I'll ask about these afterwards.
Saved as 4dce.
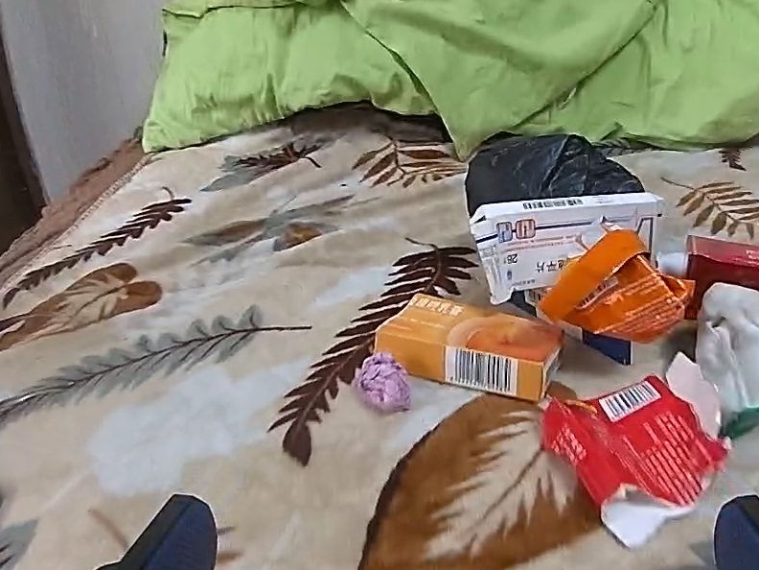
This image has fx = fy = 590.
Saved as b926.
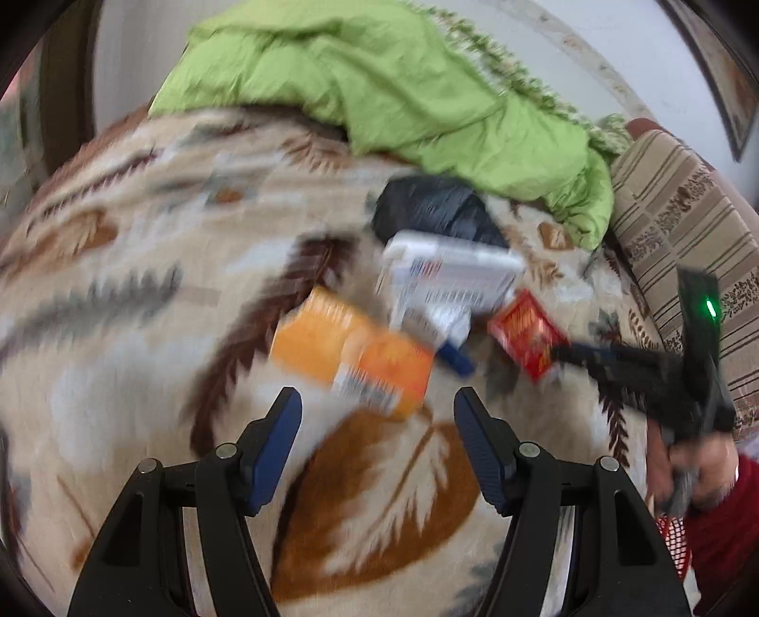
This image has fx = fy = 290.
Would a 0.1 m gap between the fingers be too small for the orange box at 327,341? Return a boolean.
false
